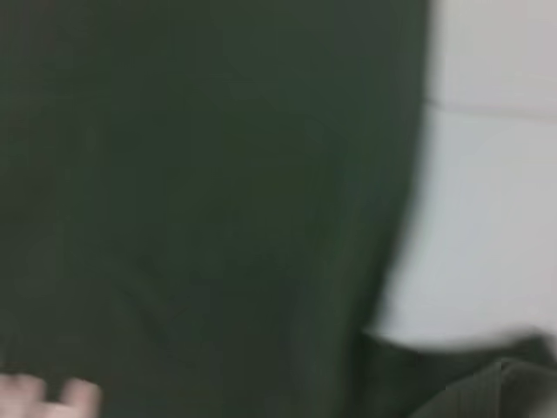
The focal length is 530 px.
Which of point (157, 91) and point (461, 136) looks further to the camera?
point (157, 91)

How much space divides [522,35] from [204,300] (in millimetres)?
305

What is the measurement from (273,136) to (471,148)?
5.38 inches

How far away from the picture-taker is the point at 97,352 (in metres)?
0.324

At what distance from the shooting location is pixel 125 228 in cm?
36.5

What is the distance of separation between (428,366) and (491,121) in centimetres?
17.5

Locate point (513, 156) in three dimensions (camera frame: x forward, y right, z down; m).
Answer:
(0.346, 0.149, -0.035)

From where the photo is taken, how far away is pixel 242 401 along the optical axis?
11.64 inches

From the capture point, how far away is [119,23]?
480mm

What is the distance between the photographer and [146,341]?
12.68 inches

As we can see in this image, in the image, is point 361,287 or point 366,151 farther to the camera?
point 366,151

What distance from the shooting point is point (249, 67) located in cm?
42.5

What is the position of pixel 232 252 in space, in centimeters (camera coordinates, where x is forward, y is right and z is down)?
(34.1, -3.3, 2.7)

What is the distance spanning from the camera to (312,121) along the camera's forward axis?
38.7 cm

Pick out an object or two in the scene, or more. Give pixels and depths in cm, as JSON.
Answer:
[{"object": "shirt", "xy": [201, 201], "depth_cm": 36.6}]

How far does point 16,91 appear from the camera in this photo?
45.4 centimetres

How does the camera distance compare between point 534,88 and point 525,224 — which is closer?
point 525,224

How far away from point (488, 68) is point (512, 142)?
2.73 inches
